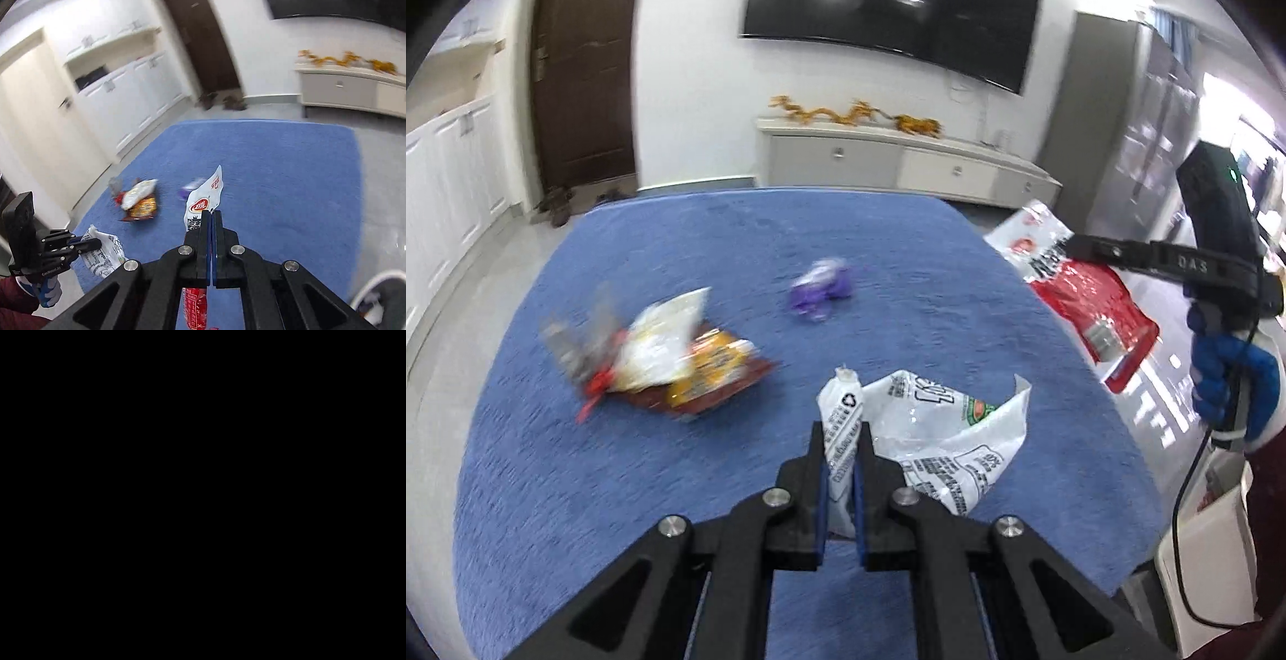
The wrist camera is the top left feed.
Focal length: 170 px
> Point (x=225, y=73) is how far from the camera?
Around 7.2 ft.
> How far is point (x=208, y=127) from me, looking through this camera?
Around 1.7 ft.
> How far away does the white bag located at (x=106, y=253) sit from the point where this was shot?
Around 0.6 ft.
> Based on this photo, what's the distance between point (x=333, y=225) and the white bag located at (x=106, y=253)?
Around 1.1 ft.
